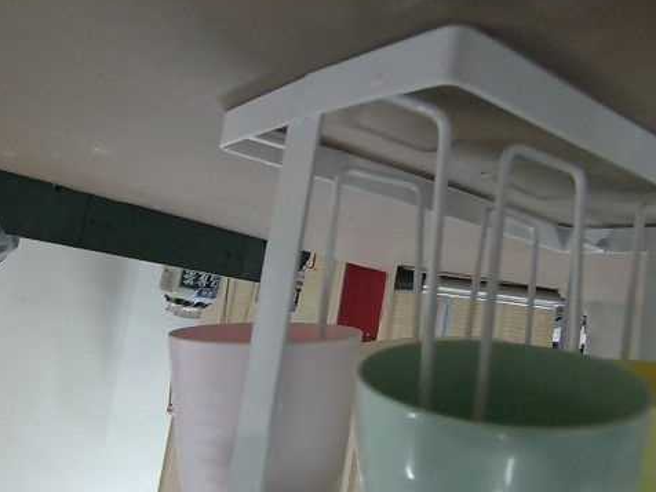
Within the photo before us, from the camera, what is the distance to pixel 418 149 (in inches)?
10.31

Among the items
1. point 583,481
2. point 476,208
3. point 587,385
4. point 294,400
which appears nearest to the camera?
point 583,481

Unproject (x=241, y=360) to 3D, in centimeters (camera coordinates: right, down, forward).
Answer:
(-2.9, 3.9, 22.0)

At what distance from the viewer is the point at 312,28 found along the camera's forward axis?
6.49 inches

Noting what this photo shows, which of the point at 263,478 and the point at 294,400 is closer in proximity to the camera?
the point at 263,478

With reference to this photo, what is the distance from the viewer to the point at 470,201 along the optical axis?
327mm

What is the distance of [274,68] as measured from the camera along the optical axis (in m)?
0.20

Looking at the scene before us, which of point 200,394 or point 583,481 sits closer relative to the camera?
point 583,481

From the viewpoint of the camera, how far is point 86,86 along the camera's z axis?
0.25 meters

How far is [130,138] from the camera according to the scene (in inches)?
12.88

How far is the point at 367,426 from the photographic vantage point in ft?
0.50

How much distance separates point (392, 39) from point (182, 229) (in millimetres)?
499

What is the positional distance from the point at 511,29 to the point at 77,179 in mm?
414

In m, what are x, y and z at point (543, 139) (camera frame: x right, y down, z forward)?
(0.076, -0.038, 0.222)

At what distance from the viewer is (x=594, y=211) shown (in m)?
0.32

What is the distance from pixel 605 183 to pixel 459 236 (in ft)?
0.69

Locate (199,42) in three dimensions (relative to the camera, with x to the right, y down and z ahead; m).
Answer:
(-0.037, -0.059, 0.188)

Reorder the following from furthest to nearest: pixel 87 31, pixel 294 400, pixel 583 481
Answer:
pixel 294 400
pixel 87 31
pixel 583 481

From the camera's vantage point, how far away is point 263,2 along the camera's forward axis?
15.5 cm

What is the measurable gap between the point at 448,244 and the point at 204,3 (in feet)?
1.27

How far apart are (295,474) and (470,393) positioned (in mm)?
72

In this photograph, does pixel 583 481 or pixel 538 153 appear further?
pixel 538 153

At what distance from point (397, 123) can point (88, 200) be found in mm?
402
